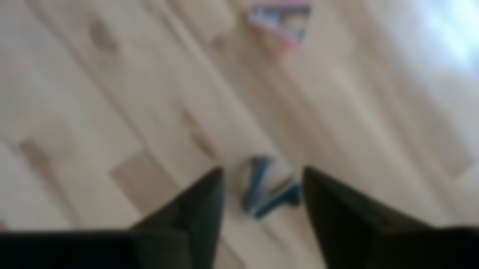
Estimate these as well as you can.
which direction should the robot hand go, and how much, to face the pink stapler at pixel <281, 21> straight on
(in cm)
Right: 2.2 centimeters / up: 7.4 centimeters
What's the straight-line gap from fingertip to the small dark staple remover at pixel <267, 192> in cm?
11.8 centimeters
